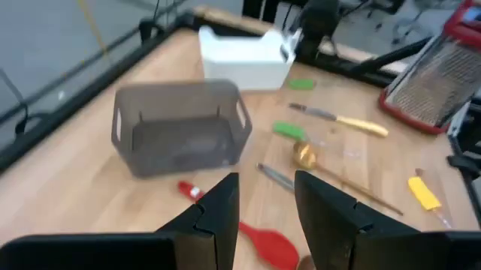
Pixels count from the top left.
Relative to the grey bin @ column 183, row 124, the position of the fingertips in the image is lower.
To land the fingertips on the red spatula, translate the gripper 3.3 centimeters to the right, 19.3 centimeters down and 15.2 centimeters forward.
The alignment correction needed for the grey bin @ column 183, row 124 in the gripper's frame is 12.2 centimeters to the left and 7.6 centimeters down.
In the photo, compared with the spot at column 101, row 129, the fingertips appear lower.
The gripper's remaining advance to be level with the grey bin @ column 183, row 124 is 33.8 centimeters.
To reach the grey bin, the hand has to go left.
